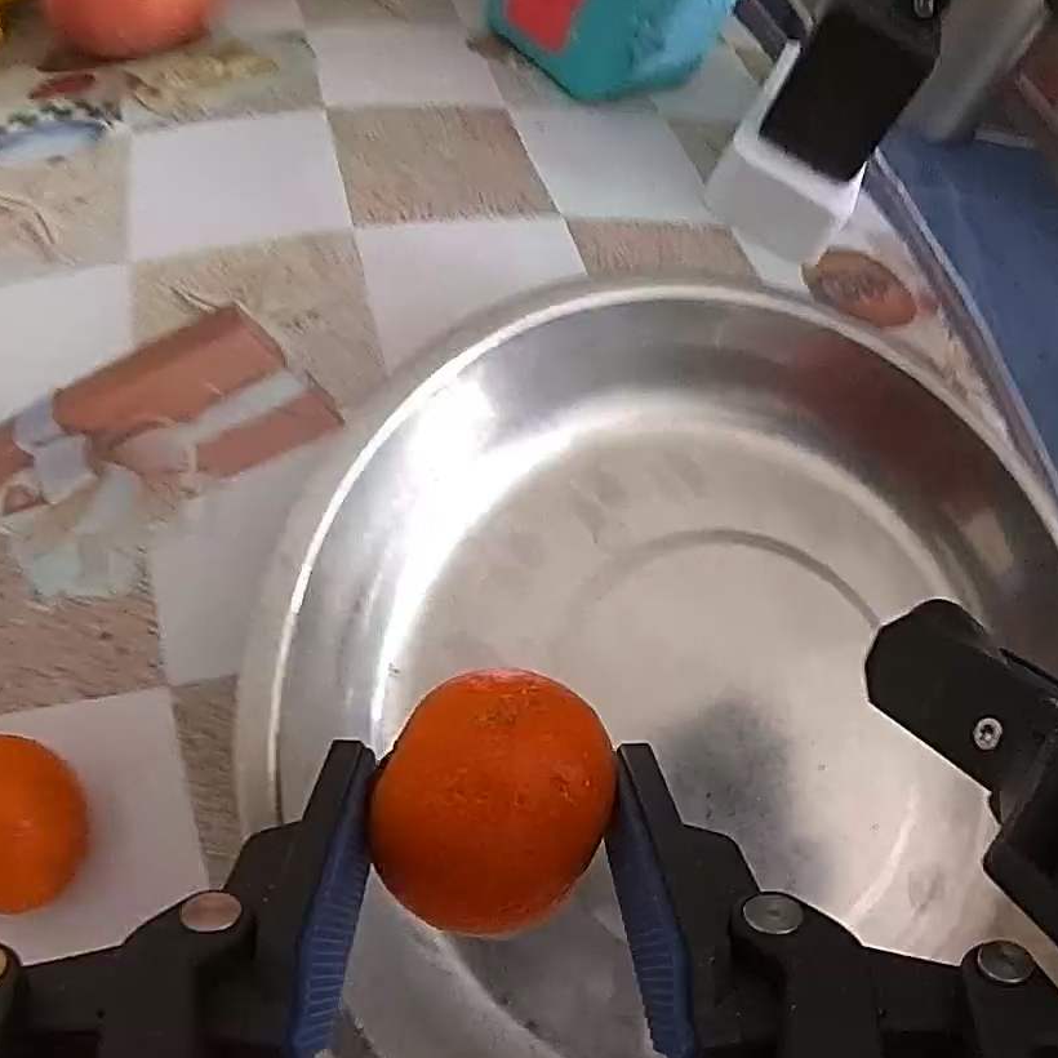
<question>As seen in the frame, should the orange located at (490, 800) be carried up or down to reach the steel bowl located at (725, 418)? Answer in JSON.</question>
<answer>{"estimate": "up"}</answer>
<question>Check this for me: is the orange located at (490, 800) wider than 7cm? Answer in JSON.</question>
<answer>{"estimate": false}</answer>
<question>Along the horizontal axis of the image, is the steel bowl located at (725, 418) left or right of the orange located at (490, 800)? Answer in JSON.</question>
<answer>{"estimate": "right"}</answer>
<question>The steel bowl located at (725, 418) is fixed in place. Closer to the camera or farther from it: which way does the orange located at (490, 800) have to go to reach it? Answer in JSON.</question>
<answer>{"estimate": "farther"}</answer>
